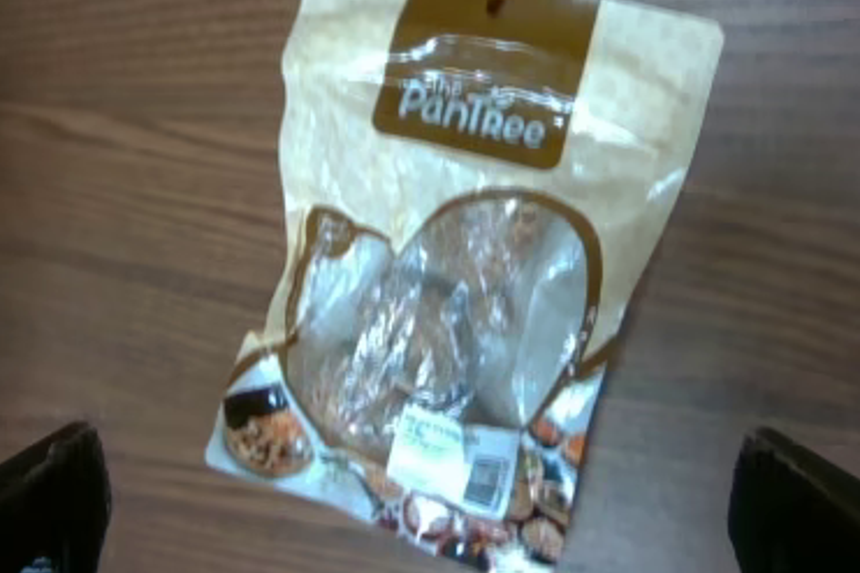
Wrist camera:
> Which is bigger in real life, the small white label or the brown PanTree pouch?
brown PanTree pouch
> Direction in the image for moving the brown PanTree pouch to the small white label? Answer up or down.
down
